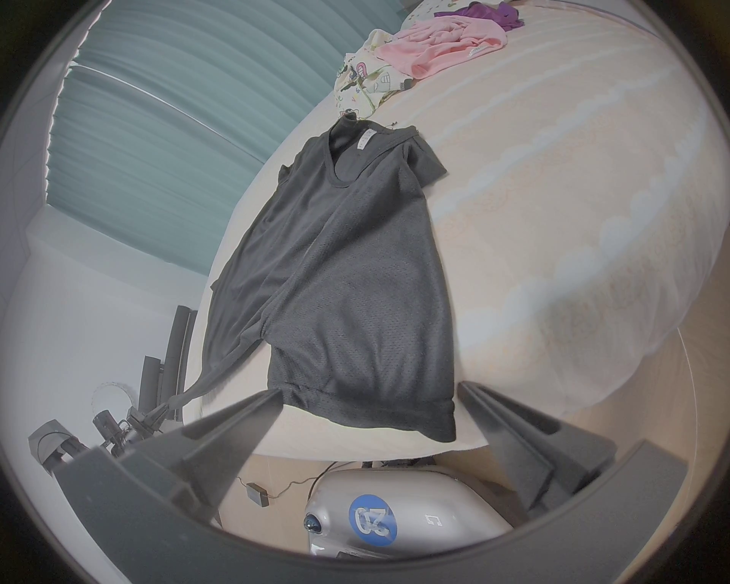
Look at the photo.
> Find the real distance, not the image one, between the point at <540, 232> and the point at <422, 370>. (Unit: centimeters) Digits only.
8.8
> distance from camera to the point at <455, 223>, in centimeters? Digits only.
10.6
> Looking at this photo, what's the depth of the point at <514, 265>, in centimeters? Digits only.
7.9
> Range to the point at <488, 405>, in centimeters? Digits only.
6.3
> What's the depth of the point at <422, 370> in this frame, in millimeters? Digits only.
86
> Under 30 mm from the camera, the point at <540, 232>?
No.
